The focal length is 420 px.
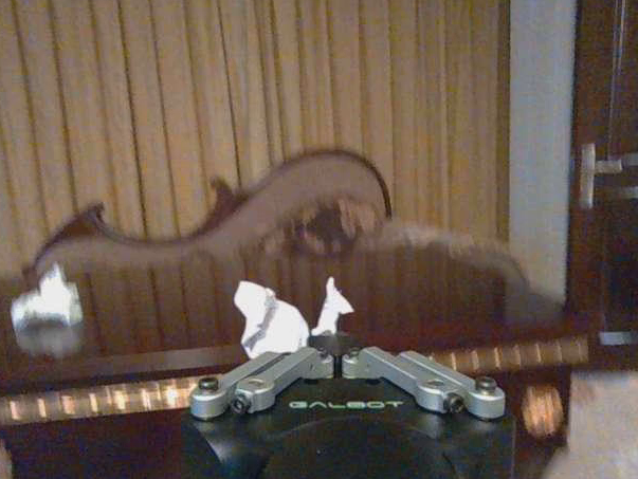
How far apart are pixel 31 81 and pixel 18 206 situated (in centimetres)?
69.0

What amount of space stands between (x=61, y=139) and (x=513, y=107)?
2.464 metres

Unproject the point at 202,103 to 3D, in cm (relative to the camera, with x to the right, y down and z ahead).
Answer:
(-66.1, -77.7, 234.4)

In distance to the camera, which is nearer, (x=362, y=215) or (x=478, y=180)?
(x=362, y=215)

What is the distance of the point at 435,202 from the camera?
2.644 m

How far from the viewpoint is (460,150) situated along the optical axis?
2.618 metres

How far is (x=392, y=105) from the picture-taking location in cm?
252.2

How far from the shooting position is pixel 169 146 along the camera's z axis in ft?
7.751

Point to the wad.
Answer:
(271,319)

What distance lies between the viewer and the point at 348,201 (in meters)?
1.750

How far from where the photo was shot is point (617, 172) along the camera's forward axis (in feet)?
5.625

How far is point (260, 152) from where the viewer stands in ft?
7.950

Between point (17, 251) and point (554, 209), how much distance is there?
2863 mm

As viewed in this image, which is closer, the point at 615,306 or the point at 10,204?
the point at 615,306

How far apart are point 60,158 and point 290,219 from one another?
4.892ft

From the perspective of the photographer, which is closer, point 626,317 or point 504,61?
point 626,317

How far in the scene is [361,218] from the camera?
5.711ft

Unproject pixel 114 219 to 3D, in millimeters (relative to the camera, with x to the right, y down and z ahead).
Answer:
(-1186, -117, 2373)
